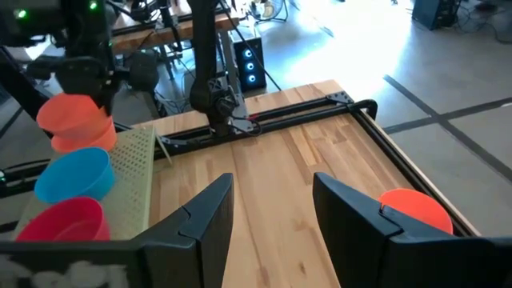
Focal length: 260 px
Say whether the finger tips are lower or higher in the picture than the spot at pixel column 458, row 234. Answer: Higher.
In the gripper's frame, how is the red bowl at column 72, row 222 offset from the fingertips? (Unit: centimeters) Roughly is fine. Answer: Left 29 centimeters; down 20 centimeters; forward 23 centimeters.
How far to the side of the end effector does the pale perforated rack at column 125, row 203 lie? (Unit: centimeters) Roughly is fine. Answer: Left 23 centimeters.
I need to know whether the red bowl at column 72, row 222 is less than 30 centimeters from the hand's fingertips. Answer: No.
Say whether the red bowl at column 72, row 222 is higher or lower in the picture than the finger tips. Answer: Lower.
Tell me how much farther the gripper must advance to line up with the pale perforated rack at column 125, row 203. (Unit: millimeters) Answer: 272 millimeters.
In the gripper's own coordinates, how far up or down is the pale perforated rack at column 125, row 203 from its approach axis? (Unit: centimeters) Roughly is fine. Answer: Down 19 centimeters.
